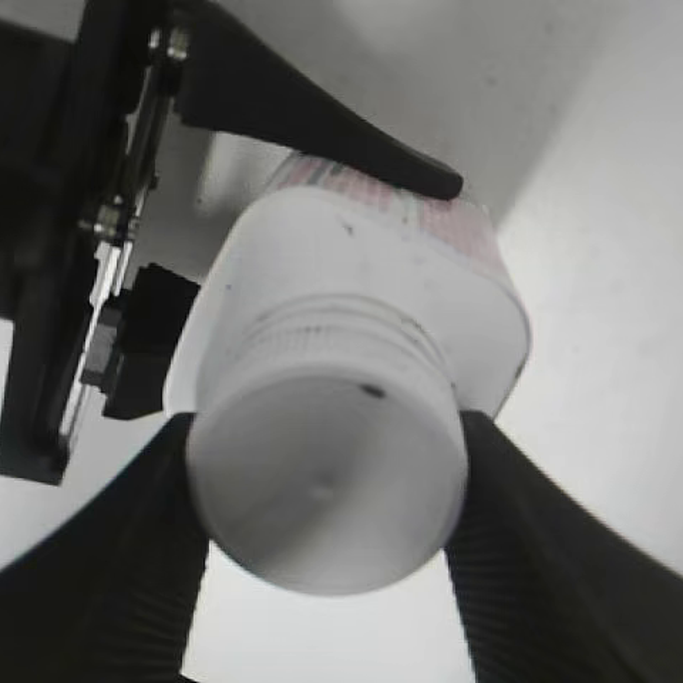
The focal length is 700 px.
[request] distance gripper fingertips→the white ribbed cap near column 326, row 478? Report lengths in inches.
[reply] 1.1 inches
